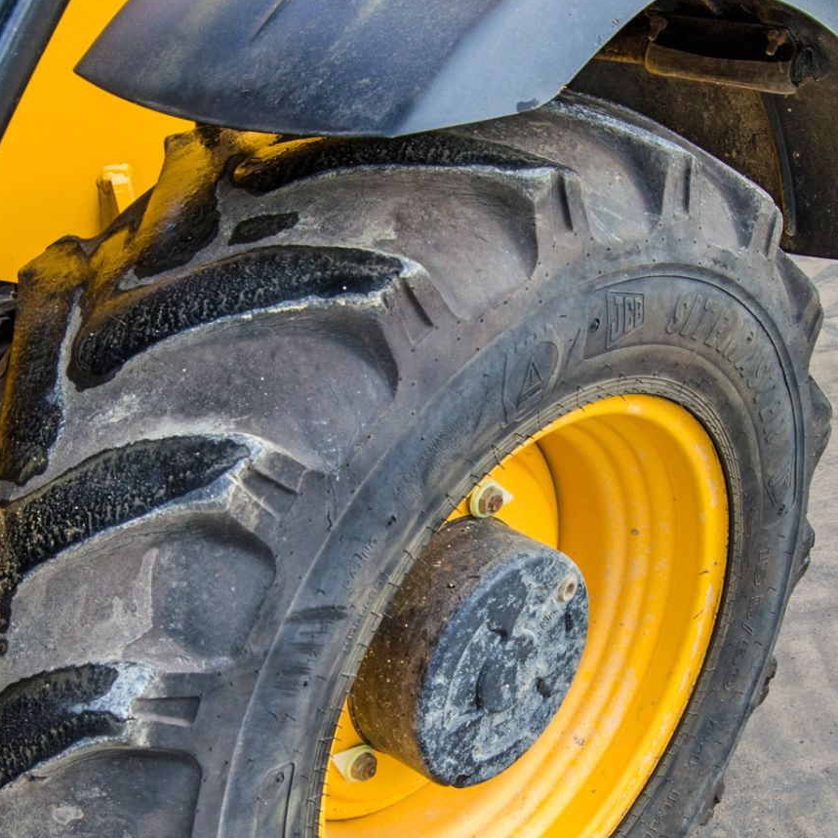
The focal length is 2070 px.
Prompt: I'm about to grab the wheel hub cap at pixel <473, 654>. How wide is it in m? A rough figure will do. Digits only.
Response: 0.2

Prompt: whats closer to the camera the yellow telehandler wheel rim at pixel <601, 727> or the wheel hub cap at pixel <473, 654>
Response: wheel hub cap

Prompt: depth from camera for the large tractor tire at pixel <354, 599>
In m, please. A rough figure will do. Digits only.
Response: 1.5

